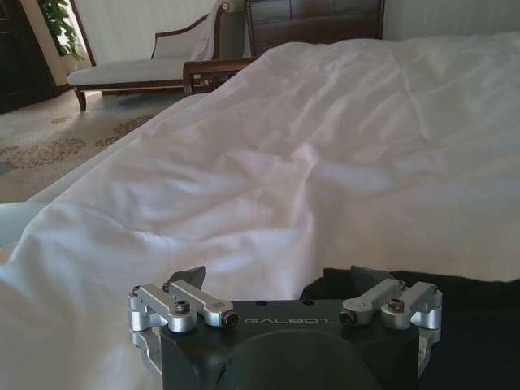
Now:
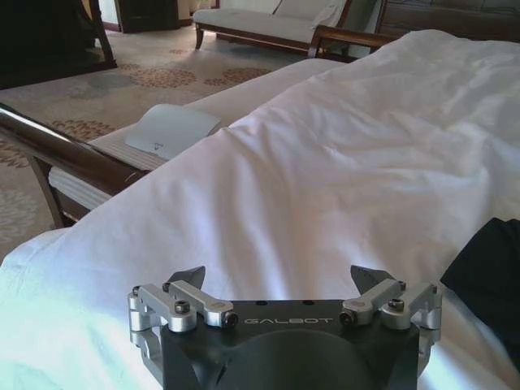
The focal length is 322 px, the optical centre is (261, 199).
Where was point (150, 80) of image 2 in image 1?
[32, 160]
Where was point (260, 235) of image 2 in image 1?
out of view
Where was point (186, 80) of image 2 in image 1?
[74, 148]
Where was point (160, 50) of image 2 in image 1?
[41, 123]
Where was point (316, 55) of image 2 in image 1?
[194, 90]
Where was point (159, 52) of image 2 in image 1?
[40, 125]
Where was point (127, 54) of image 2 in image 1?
[1, 137]
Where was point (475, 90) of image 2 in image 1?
[323, 98]
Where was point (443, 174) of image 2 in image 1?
[270, 228]
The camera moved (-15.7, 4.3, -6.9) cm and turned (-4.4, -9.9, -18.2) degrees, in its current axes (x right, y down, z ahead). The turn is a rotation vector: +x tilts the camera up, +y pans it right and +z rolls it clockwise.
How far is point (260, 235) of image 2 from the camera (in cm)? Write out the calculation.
In image 1: out of view, so can't triangulate
Estimated depth ≈ 26.8 cm
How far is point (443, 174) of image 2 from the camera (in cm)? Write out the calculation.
In image 1: (270, 228)
Lens distortion: small
Without the rotation = (270, 228) rotated by (4.4, 9.9, 18.2) degrees = (320, 214)
Disparity in x = 320 − 443 = -123 px
Pixels from centre = 320 − 261 = 59 px
Depth = (focal length × move right − pixels from centre × move ahead) / disparity = (322 × (-15.7) − 59 × (-6.9)) / (-123) = (-5055.4 − (-407.1)) / (-123) = -4648.3 / (-123) = 37.8 cm
